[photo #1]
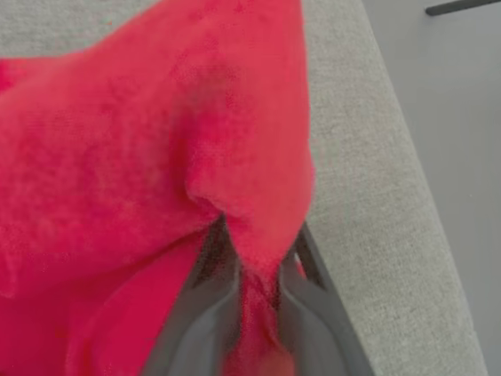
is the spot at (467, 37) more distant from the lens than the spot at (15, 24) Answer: Yes
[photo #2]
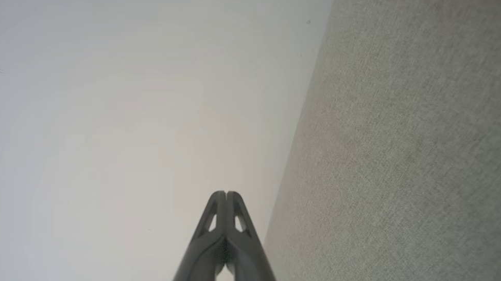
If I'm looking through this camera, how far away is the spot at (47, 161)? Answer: Seen from the camera, the spot at (47, 161) lies at a depth of 49.9 centimeters.
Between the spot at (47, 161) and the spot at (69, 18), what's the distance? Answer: In the real scene, the spot at (47, 161) and the spot at (69, 18) are separated by 30.0 centimeters, point to point.
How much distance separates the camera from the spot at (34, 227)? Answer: Looking through the camera, the spot at (34, 227) is about 54.6 centimeters away.
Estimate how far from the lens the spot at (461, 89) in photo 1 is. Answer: The camera sees the spot at (461, 89) in photo 1 at a depth of 77.2 centimeters.
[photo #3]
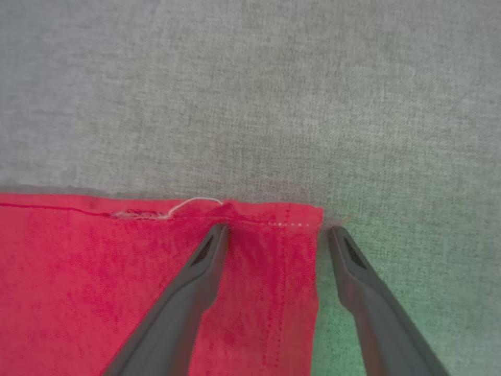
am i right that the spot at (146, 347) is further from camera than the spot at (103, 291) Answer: No
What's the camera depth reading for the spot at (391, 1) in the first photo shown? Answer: The camera is separated from the spot at (391, 1) in the first photo shown by 76.0 centimeters.
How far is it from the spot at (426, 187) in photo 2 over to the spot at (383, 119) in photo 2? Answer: A straight line from the spot at (426, 187) in photo 2 to the spot at (383, 119) in photo 2 would be 5.9 centimeters long.
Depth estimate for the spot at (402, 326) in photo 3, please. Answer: The spot at (402, 326) in photo 3 appears at a camera distance of 6.1 centimeters.
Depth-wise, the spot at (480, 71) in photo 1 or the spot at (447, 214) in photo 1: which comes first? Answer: Of the two, the spot at (480, 71) in photo 1 and the spot at (447, 214) in photo 1, the one nearest the camera is the spot at (447, 214) in photo 1.
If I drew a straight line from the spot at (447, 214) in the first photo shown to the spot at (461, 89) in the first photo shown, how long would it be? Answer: The spot at (447, 214) in the first photo shown and the spot at (461, 89) in the first photo shown sit about 24.4 centimeters from each other.
